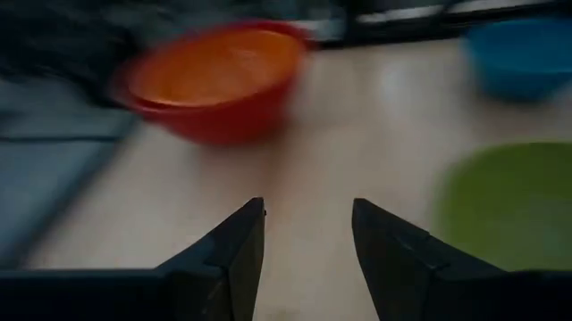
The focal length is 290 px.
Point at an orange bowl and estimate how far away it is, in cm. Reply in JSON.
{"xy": [207, 86], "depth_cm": 44.9}
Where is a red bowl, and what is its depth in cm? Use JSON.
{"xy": [237, 120], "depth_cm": 34.3}
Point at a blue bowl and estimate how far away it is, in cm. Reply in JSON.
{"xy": [519, 48], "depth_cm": 40.6}
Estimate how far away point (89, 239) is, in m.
0.350
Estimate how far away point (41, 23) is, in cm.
301.7
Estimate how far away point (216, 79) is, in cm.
45.5
